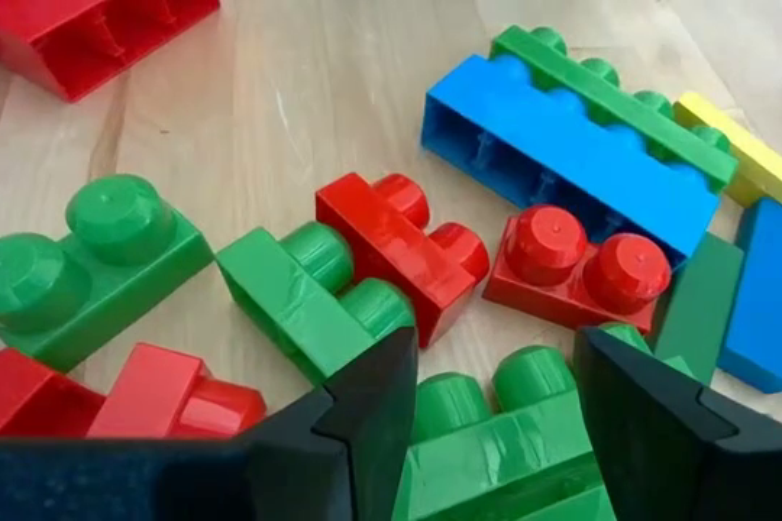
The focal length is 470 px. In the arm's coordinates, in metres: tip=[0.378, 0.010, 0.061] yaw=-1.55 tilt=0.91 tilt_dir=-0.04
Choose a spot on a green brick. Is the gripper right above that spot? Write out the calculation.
Green brick: pixel (494, 427)
Spot straight below the gripper: (476, 397)
Error right in the image ~ 0.005 m
Error up in the image ~ -0.010 m
Image right, in the arm's axes = (cos(yaw), sin(yaw)) = (cos(-1.55), sin(-1.55)) = (0.021, -1.000)
Image up, in the arm's axes = (-sin(yaw), cos(yaw)) = (1.000, 0.021)
Move = error right * image right + error up * image up = 0.005 * (0.021, -1.000) + (-0.010) * (1.000, 0.021) = (-0.010, -0.005) m
New position = tip + move = (0.378, 0.010) + (-0.010, -0.005) = (0.368, 0.005) m
Length of the move = sqrt((-0.010)**2 + (-0.005)**2) = 0.011 m
Lined up (within 0.02 m)? 0.011 < 0.02, so yes
